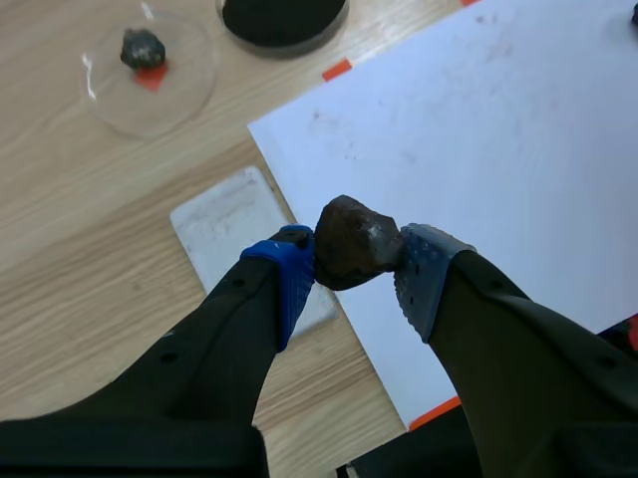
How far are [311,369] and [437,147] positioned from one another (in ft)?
0.498

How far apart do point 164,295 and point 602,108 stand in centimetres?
28.7

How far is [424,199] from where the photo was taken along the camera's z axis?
0.233 metres

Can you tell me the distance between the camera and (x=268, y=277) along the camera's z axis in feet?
0.359

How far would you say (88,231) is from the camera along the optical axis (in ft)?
0.819

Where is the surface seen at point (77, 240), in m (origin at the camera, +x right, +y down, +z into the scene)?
(-0.157, -0.004, 0.249)

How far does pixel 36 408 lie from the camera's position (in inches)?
9.41

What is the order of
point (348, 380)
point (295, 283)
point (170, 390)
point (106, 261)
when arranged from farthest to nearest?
1. point (106, 261)
2. point (348, 380)
3. point (295, 283)
4. point (170, 390)

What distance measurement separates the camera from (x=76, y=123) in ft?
0.853

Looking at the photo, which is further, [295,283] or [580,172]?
[580,172]

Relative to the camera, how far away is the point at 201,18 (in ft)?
0.853

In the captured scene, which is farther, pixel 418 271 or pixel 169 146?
pixel 169 146

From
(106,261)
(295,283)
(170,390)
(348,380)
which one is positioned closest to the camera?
(170,390)

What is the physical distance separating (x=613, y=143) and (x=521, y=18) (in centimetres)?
9.5

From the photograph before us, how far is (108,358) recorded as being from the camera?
0.784ft

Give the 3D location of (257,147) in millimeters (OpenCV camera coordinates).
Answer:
(-41, -62, 246)

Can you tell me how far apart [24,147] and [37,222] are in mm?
53

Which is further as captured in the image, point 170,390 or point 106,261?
point 106,261

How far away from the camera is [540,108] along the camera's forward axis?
0.234 m

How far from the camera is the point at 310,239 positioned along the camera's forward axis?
0.442 feet

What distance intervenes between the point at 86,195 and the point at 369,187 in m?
0.182

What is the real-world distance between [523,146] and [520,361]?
186mm

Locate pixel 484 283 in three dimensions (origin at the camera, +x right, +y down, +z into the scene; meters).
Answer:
(0.042, 0.010, 0.101)
